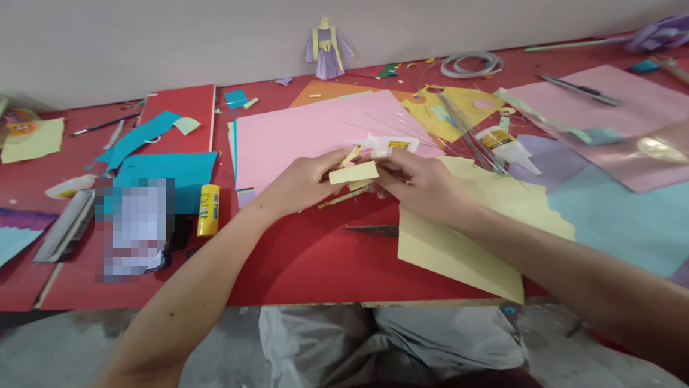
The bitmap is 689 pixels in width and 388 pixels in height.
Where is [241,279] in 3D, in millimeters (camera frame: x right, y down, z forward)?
(-129, 143, 226)

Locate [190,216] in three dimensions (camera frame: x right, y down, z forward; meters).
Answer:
(-0.238, 0.047, 0.259)

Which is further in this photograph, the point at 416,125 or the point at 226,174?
the point at 416,125

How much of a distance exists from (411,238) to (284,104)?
14.99 inches

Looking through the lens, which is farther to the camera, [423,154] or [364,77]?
[364,77]

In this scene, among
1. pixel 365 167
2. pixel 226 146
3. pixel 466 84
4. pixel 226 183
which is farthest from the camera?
pixel 466 84

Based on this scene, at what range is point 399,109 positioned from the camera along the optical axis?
1.128ft

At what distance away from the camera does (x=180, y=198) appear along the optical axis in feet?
0.87

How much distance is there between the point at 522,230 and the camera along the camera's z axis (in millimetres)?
203

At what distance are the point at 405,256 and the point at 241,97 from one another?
48.3 cm

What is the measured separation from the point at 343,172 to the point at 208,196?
209 millimetres

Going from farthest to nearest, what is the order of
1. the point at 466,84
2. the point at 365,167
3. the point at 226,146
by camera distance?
the point at 466,84 > the point at 226,146 > the point at 365,167

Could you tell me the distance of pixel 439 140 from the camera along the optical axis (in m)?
0.32

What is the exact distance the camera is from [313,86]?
1.229 ft

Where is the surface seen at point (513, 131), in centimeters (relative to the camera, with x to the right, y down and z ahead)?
(25.6, -12.9, 32.7)

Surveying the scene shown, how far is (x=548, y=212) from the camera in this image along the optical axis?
10.84 inches

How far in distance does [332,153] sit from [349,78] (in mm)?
324

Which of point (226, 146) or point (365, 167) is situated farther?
point (226, 146)

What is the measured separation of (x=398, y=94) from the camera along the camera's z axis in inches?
14.22

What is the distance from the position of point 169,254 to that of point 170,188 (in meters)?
0.11

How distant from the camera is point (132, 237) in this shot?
23.0cm

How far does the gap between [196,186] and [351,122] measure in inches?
11.87

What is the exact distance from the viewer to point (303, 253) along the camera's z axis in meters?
0.24
